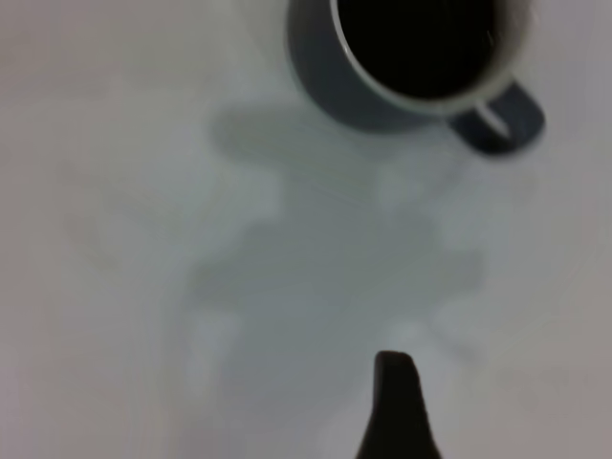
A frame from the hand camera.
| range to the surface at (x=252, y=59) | 12in |
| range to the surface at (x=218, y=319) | 13in |
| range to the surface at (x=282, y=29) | 12in |
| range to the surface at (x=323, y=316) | 13in |
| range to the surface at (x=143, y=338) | 12in |
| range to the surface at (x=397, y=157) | 13in |
